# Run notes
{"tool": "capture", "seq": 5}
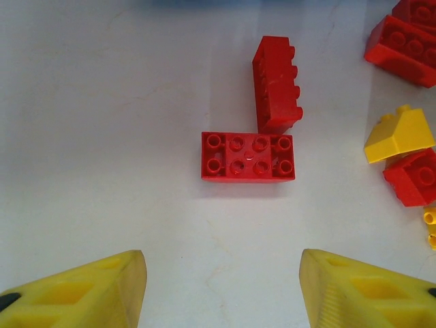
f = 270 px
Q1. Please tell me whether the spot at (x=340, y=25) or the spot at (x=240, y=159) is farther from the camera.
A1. That would be the spot at (x=340, y=25).

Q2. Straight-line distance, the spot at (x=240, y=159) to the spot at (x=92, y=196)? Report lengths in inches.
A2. I'd say 4.0 inches.

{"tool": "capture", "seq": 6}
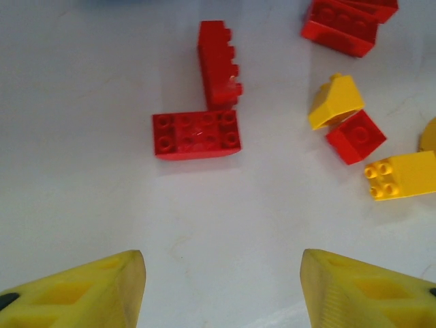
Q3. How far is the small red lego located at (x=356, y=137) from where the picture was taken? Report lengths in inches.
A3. It's about 8.3 inches away.

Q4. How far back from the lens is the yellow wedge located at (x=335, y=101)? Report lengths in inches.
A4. The camera is 8.0 inches from the yellow wedge located at (x=335, y=101).

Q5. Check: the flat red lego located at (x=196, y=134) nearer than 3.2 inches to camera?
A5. no

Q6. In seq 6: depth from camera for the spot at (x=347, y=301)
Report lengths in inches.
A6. The spot at (x=347, y=301) sits about 2.4 inches away.

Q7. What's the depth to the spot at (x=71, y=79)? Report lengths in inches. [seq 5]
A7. 7.7 inches, roughly.

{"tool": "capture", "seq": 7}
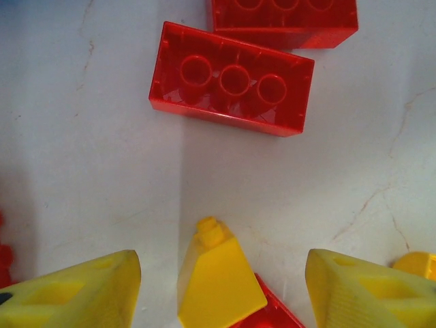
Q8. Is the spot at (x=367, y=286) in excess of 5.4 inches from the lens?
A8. no

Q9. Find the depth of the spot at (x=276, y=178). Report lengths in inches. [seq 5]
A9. The depth is 7.0 inches.

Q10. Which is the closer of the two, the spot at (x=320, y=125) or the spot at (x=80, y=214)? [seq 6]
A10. Closer: the spot at (x=80, y=214)

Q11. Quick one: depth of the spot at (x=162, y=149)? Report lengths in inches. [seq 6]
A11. 7.3 inches or so.

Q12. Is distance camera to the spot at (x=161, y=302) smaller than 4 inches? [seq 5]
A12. no

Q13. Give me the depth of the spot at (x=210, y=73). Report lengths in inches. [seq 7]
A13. 4.2 inches or so.

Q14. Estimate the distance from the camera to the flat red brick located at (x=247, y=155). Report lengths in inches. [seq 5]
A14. I'd say 6.9 inches.

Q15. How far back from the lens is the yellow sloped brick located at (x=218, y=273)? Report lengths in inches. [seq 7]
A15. That's 3.8 inches.

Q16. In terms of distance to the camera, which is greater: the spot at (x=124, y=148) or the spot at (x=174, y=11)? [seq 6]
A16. the spot at (x=174, y=11)

